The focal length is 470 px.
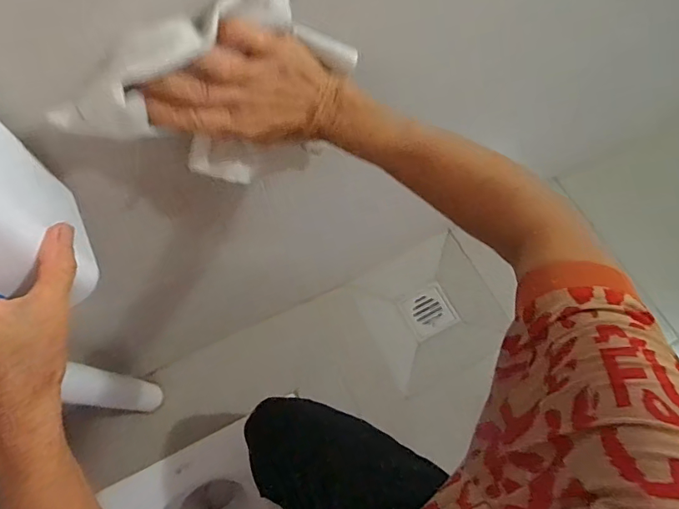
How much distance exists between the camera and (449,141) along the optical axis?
350 millimetres

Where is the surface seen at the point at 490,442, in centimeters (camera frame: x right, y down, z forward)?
(10.0, 12.4, 31.3)

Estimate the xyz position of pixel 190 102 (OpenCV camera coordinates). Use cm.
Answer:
(-10.1, -10.3, 32.1)

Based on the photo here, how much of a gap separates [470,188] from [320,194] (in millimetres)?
566

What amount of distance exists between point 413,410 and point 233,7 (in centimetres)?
74.3

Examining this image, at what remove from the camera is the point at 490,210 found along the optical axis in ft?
1.162

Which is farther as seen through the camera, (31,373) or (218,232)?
(218,232)

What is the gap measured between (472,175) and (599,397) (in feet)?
0.567

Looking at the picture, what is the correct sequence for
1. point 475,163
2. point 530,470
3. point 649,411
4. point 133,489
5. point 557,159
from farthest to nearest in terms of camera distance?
point 557,159
point 133,489
point 475,163
point 530,470
point 649,411

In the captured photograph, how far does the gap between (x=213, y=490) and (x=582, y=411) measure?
3.010 feet

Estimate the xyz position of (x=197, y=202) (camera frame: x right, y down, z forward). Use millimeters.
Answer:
(-256, -94, 855)

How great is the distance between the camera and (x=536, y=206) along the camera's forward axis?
1.084 feet

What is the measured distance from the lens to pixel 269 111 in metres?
0.350

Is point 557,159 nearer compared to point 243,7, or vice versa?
point 243,7

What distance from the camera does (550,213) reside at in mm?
327

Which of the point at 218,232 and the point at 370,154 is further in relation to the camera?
the point at 218,232

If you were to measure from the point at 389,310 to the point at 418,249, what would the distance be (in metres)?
0.131

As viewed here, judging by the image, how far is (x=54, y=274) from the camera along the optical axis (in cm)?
28.0

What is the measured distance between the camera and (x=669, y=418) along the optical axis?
0.218 metres

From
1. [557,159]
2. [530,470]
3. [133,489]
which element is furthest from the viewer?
[557,159]

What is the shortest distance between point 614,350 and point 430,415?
64.6 centimetres

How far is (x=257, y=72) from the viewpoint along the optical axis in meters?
0.326

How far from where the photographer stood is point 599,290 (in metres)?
0.284
